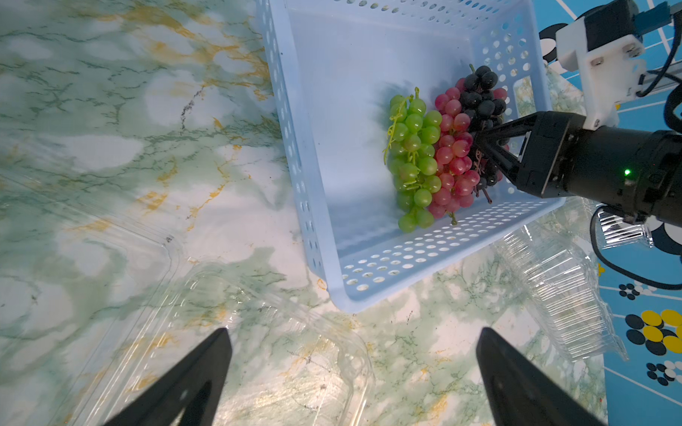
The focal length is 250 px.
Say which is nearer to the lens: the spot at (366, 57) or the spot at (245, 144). The spot at (245, 144).
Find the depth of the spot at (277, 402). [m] About 0.223 meters.
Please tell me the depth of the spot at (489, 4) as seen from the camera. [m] About 0.301 meters.
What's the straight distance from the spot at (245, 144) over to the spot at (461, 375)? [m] About 0.362 meters.
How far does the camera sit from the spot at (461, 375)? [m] About 0.329 meters.
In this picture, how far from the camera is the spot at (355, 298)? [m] About 0.168 meters.
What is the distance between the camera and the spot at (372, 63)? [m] About 0.274 meters.
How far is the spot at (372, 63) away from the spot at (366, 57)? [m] About 0.009 meters.
